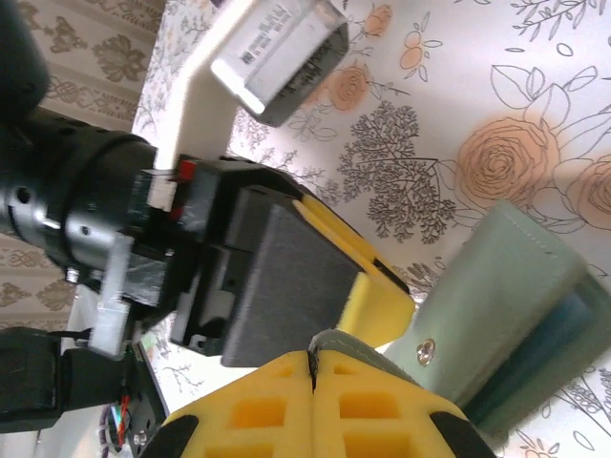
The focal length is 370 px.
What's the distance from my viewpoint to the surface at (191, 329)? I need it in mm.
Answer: 132
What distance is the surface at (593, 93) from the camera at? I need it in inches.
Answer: 5.3
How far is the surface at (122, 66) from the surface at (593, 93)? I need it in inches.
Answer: 23.8
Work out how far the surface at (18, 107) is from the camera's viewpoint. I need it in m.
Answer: 0.121
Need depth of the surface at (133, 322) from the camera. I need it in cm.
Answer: 11.5
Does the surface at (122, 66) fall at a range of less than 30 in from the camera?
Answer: yes
